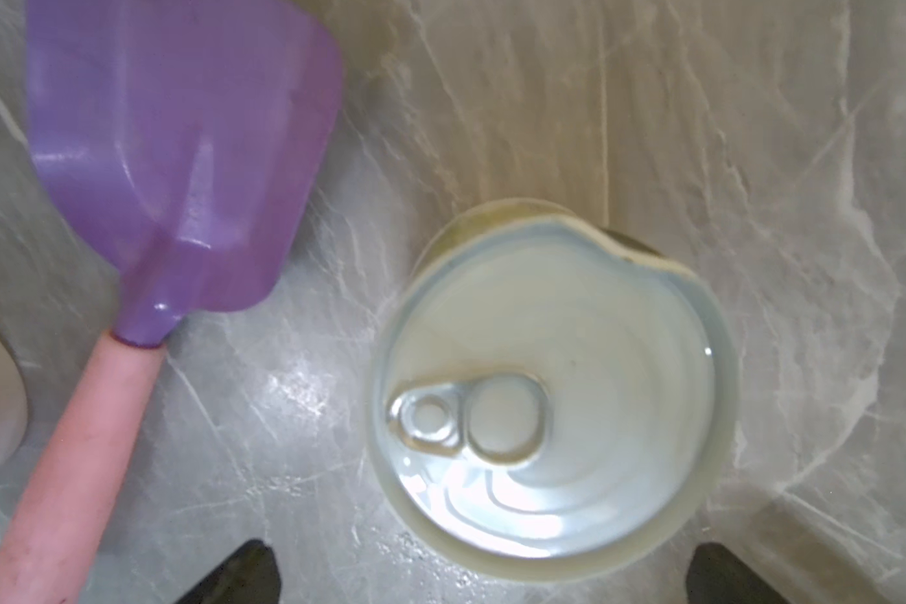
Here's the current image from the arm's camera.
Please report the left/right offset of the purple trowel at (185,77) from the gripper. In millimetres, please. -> left: 74 millimetres
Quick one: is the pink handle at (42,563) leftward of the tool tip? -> yes
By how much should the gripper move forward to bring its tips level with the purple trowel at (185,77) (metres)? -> 0.06 metres
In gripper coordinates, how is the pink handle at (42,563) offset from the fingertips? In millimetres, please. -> left: 134 millimetres, then down: 35 millimetres, then forward: 26 millimetres
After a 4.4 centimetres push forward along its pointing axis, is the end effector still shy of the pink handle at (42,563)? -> no
